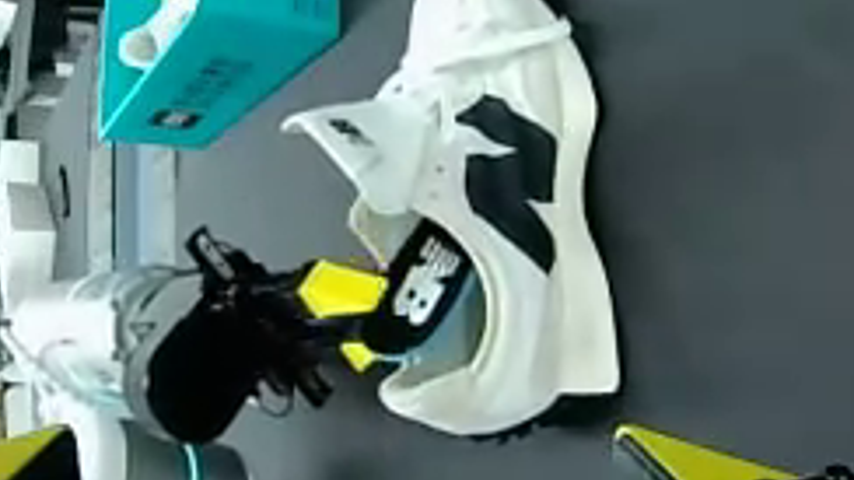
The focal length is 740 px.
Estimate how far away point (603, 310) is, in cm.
37.4
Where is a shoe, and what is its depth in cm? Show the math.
Location: (470, 152)
Edge pixels: (358, 236), (586, 156)
Size in pixels = sqrt((586 - 358)^2 + (236 - 156)^2) = 242 px
Actual size: about 13.4 cm
Distance from the camera = focal length * actual size / size in pixels = 740 * 13.4 / 242 = 41.0 cm
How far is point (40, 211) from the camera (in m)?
2.122
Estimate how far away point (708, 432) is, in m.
0.318
